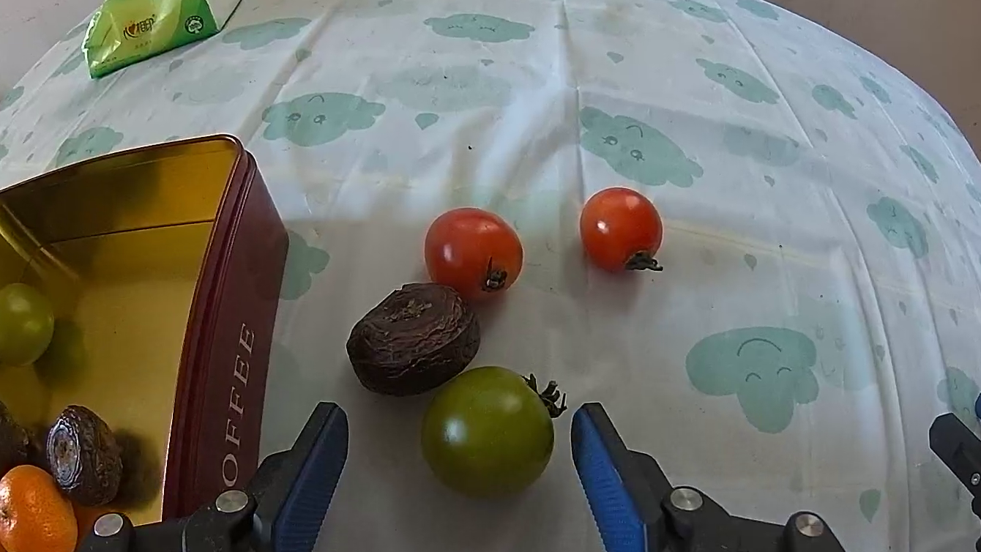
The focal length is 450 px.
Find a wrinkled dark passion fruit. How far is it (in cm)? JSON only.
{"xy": [414, 338], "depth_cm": 12.3}
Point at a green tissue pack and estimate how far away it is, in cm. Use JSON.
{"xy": [165, 11], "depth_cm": 24.0}
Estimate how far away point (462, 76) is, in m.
0.231
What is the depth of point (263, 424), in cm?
13.7
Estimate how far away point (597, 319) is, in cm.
15.8
